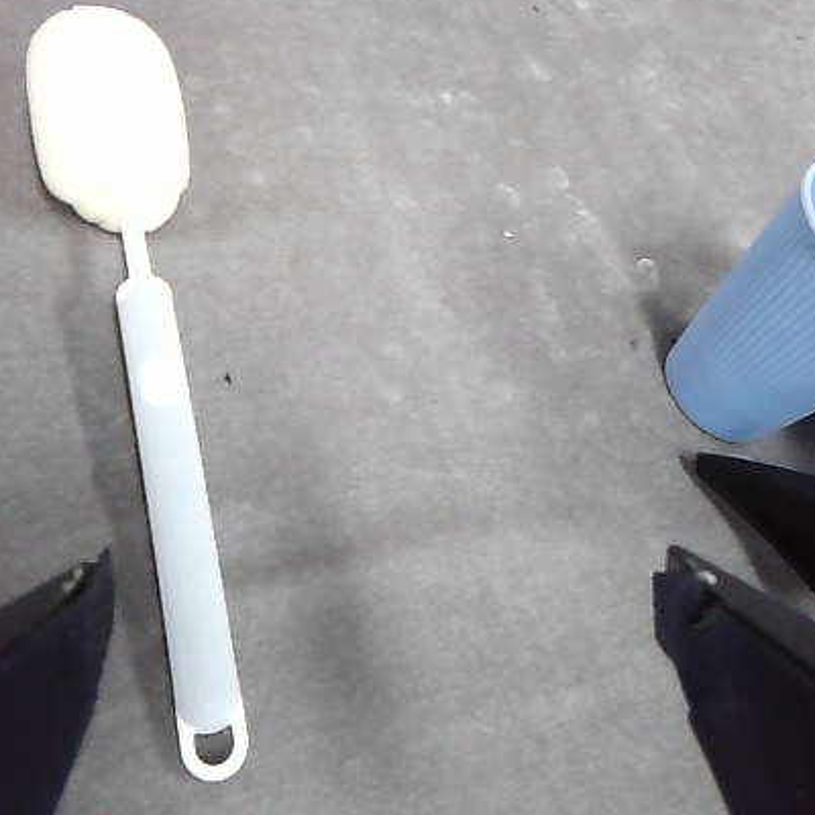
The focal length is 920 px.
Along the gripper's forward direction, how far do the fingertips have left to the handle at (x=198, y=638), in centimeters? 11.3 cm
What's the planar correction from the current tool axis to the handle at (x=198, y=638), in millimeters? left: 55 mm and down: 89 mm
